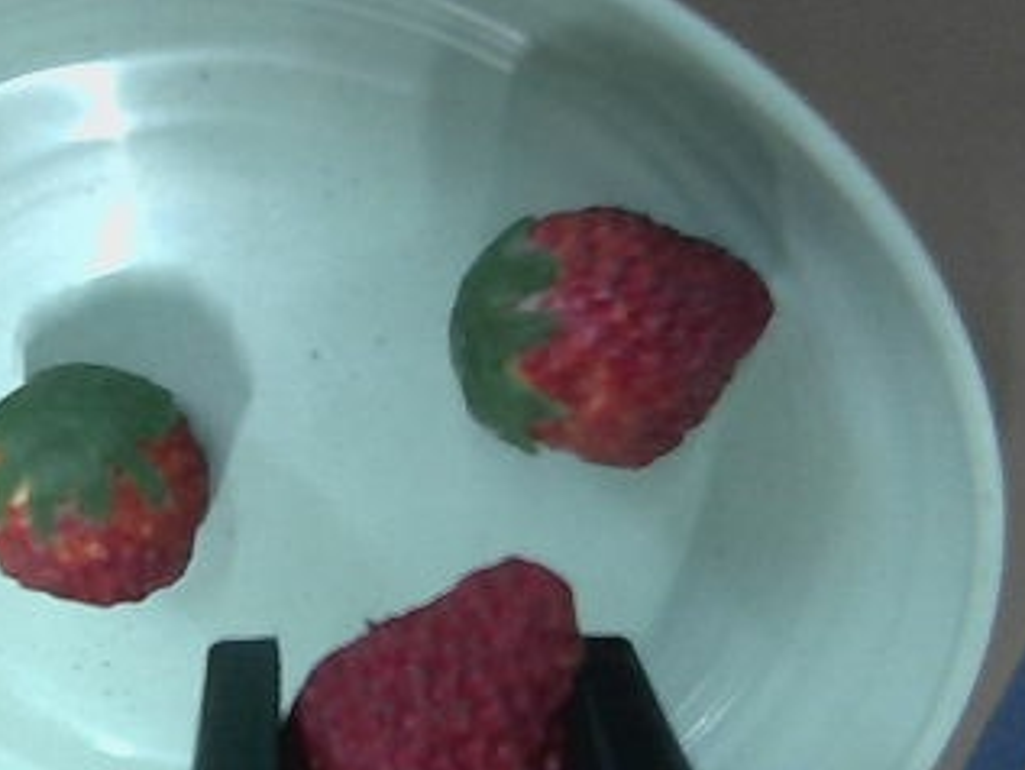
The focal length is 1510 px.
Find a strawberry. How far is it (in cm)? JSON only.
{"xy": [603, 325], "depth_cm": 17.0}
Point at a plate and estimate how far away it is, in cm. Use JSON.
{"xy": [179, 114], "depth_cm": 18.4}
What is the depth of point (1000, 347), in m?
0.201
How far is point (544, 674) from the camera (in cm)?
14.0
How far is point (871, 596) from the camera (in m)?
0.204
